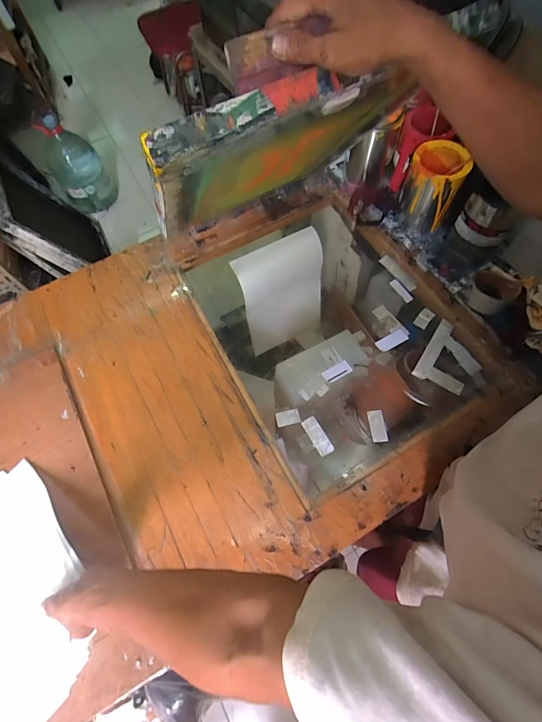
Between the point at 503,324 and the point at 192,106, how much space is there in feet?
7.566

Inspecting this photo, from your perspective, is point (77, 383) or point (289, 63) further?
point (77, 383)

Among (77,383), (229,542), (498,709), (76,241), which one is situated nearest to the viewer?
(498,709)

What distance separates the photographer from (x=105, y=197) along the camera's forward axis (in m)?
1.960

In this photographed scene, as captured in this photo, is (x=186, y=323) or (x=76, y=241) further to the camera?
(x=76, y=241)

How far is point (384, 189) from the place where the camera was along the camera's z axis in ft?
2.795

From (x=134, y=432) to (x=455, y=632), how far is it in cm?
56.1

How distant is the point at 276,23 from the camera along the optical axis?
33.7 centimetres

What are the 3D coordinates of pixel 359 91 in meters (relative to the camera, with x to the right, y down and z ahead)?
(0.090, -0.275, 0.359)

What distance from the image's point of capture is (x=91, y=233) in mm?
1792

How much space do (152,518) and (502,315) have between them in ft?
2.459

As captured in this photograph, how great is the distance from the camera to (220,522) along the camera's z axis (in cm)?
56.4

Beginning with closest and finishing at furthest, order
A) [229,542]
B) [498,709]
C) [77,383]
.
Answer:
[498,709] < [229,542] < [77,383]

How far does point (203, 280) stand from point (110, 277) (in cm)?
48.6

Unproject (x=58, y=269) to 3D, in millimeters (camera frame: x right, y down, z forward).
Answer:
(-862, -373, 1430)

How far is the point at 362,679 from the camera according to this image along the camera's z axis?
182 millimetres

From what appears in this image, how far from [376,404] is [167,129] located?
1001 mm

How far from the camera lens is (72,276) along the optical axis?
76.8cm

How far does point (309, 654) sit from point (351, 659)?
3.2 centimetres

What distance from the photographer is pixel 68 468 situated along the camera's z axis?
598mm

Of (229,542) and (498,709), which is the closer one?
(498,709)

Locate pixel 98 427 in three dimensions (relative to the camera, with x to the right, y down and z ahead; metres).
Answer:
(-0.309, 0.119, 0.629)

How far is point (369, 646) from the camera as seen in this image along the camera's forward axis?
192mm
